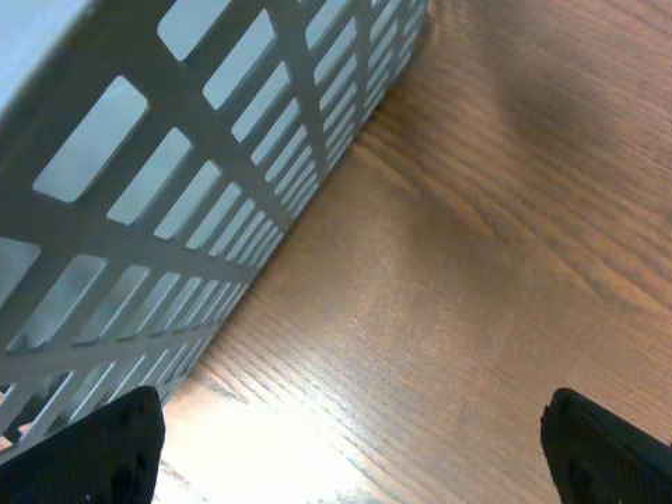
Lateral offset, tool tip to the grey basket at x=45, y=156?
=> 0.060 metres to the left
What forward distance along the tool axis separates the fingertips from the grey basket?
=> 0.018 metres
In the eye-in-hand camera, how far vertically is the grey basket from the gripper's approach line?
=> 0.050 metres up
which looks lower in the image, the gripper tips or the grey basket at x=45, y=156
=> the gripper tips
